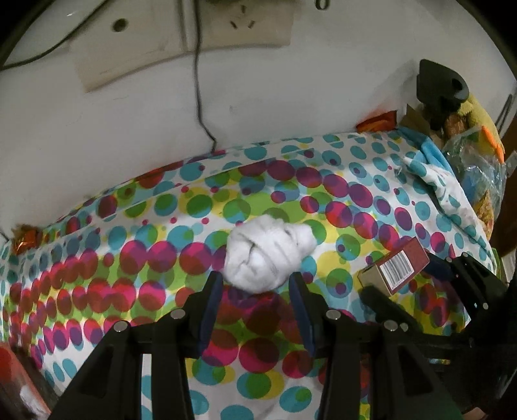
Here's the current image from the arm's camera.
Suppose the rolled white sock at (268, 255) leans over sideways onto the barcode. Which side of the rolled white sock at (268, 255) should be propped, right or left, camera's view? right
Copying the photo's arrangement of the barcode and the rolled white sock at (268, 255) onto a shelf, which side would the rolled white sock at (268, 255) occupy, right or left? left
